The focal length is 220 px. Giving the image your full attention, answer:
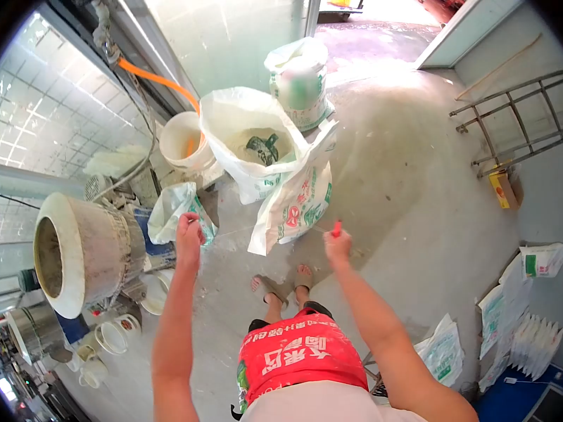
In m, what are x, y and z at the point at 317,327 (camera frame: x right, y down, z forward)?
(0.116, 0.377, 0.624)

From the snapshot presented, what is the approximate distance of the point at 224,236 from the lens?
1.36 meters

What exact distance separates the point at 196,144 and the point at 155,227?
1.685 ft

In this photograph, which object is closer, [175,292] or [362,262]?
[175,292]

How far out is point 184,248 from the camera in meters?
0.40

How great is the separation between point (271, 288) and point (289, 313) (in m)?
0.21

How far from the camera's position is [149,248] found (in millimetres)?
1007

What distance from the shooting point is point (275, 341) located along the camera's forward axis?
59.0cm

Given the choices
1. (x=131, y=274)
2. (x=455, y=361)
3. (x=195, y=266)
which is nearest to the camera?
(x=195, y=266)

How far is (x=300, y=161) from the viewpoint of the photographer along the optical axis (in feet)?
2.03

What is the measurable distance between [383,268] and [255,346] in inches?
40.72

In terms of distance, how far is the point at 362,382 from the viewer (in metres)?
0.36

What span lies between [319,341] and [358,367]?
0.14 m

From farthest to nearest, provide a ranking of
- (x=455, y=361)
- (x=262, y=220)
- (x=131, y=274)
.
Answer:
(x=455, y=361), (x=131, y=274), (x=262, y=220)

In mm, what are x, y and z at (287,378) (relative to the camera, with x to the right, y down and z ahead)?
(12, 361, 363)

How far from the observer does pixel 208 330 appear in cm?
134.0

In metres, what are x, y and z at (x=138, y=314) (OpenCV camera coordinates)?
(-1.167, 0.805, 1.306)

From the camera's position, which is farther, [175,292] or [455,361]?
[455,361]

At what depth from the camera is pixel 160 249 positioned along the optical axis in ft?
3.47

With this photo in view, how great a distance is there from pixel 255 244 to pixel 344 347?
1.296ft

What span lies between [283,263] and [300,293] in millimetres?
249

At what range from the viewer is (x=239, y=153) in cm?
101.2

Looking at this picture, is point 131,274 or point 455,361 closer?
point 131,274
